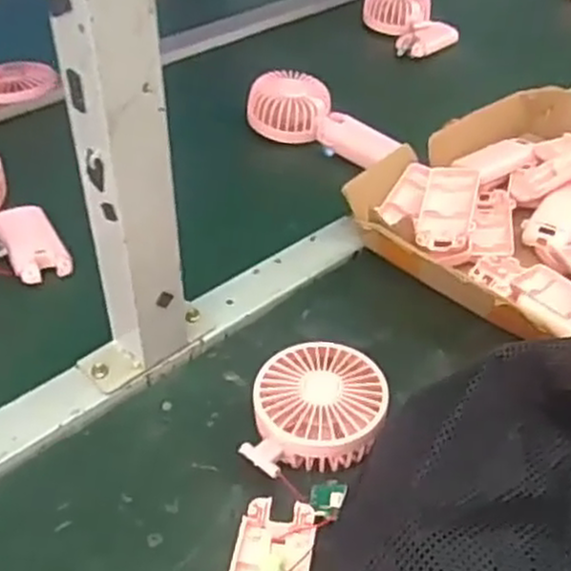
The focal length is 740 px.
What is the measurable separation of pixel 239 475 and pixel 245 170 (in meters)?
0.422

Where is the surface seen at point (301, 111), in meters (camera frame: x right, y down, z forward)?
(0.017, -0.185, 0.797)

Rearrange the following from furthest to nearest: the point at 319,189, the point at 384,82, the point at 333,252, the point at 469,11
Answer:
the point at 469,11, the point at 384,82, the point at 319,189, the point at 333,252

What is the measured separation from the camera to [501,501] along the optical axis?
0.397 m

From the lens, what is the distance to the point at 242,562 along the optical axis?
426mm

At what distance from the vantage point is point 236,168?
0.826 m

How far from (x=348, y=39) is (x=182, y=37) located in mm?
225

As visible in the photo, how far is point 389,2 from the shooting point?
40.27 inches

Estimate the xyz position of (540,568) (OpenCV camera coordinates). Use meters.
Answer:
(0.125, 0.139, 0.351)

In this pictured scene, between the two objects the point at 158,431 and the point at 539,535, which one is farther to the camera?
the point at 158,431

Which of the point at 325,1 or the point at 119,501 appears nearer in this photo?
the point at 119,501

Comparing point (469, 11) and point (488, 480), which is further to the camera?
point (469, 11)

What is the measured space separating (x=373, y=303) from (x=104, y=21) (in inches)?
12.63

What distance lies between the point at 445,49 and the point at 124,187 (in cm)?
70.8

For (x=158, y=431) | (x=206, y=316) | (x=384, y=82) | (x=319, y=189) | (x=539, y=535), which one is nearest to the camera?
(x=539, y=535)

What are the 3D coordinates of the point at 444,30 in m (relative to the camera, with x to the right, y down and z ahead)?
(0.218, -0.349, 1.016)

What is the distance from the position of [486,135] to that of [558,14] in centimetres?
53.2

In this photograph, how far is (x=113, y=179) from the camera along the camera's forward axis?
0.435m

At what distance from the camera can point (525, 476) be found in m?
0.415

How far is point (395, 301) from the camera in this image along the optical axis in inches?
24.15

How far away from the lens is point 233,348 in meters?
0.579

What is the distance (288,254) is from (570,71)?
21.98 inches

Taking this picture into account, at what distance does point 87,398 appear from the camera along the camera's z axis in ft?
1.724
